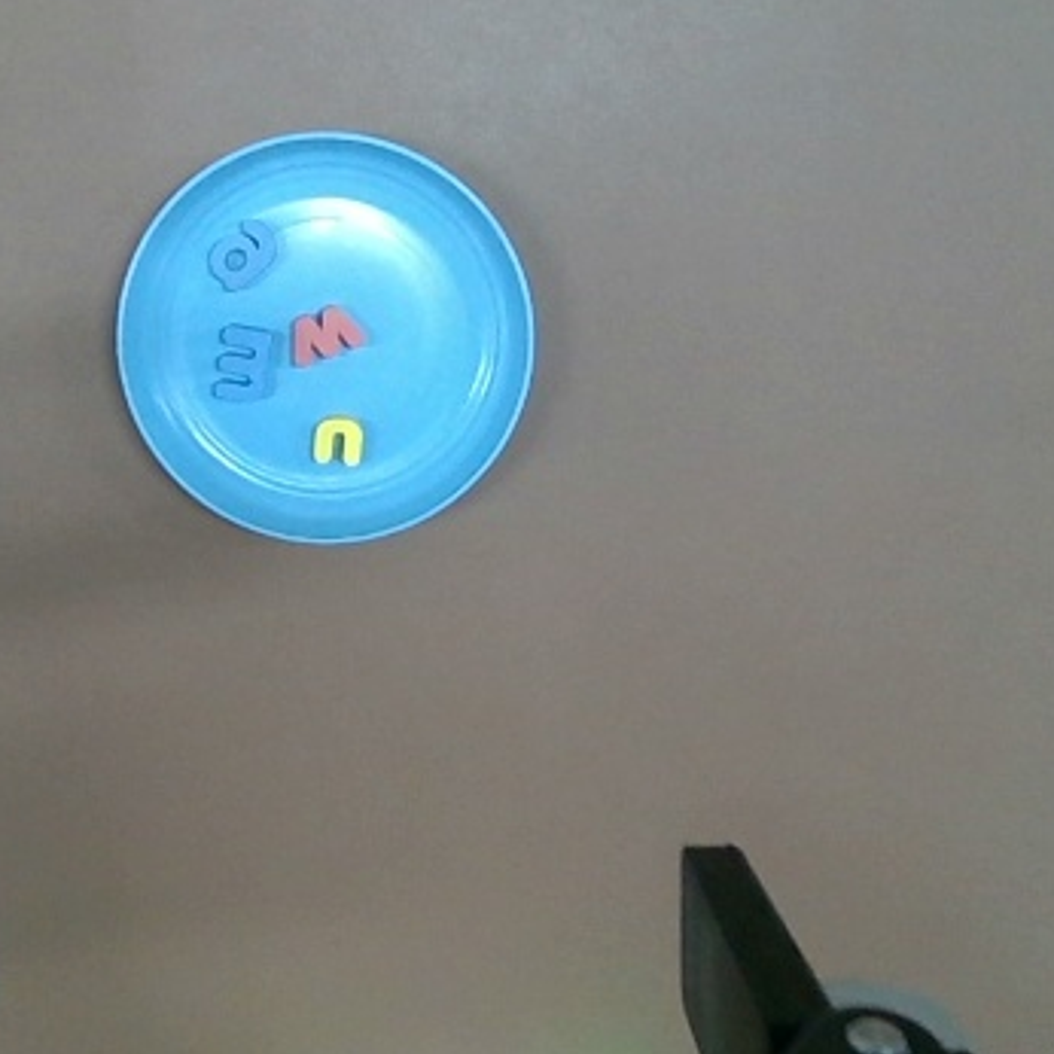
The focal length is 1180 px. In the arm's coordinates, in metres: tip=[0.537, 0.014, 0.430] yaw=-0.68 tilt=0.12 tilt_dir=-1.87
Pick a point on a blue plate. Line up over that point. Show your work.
Blue plate: at (324, 312)
Going straight down, the gripper lands at: (344, 363)
Offset right in the picture ≈ -0.009 m
Offset up in the picture ≈ 0.024 m
Picture right, in the arm's axes = (cos(yaw), sin(yaw)) = (cos(-0.68), sin(-0.68)) = (0.778, -0.629)
Picture up, in the arm's axes = (-sin(yaw), cos(yaw)) = (0.629, 0.778)
Move = offset right × picture right + offset up × picture up = -0.009 × (0.778, -0.629) + 0.024 × (0.629, 0.778) = (0.008, 0.024) m
Goal = tip + move = (0.537, 0.014) + (0.008, 0.024) = (0.545, 0.038) m
Distance to move = √(0.008² + 0.024²) = 0.025 m
Lined up before the move (within 0.02 m)? 0.025 ≥ 0.02, so no
